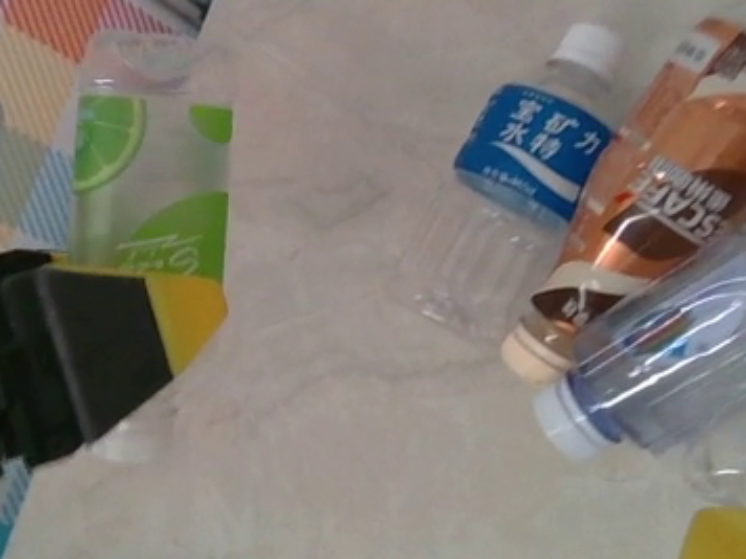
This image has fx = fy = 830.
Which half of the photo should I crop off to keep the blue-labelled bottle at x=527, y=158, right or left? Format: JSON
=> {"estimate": "left"}
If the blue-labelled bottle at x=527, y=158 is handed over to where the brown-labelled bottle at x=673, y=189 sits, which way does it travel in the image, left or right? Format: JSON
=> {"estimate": "right"}
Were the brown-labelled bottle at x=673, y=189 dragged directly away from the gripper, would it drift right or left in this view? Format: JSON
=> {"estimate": "right"}
